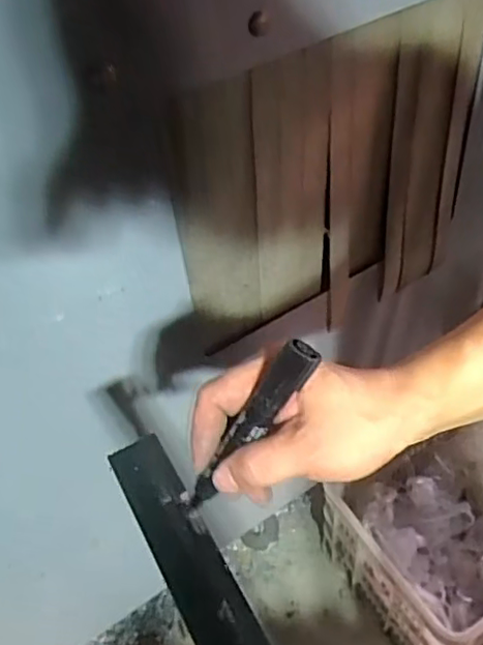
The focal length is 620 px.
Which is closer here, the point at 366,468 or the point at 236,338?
the point at 366,468

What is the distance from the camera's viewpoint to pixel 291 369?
1.107 feet

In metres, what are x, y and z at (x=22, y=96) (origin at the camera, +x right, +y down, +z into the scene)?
(-0.160, -0.165, 0.458)

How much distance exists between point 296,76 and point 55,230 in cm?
26.7

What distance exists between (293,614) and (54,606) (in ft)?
1.919

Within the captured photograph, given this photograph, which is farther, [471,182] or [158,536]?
[471,182]

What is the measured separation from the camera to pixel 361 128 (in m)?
0.678

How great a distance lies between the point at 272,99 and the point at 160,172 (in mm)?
135

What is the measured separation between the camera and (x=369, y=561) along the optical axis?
46.23 inches

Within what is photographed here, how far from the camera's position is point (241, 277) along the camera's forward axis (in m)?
0.723

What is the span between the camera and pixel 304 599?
132.6 centimetres

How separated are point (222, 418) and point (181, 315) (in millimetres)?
337

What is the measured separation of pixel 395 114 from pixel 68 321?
42.4 cm

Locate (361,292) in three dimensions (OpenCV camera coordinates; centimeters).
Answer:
(17.1, -4.3, 88.3)

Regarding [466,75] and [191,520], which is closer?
[191,520]

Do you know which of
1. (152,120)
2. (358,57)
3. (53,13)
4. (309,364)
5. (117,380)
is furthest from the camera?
(117,380)

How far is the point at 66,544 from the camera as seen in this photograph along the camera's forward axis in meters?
0.843

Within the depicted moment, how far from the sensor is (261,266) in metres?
0.730

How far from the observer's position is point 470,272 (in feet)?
3.421

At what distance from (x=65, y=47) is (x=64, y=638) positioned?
865mm

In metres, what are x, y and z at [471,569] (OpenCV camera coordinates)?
(0.453, 0.487, 1.217)

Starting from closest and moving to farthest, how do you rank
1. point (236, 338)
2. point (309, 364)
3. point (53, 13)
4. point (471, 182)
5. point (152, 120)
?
1. point (309, 364)
2. point (53, 13)
3. point (152, 120)
4. point (236, 338)
5. point (471, 182)

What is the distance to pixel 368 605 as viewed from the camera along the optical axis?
1.248m
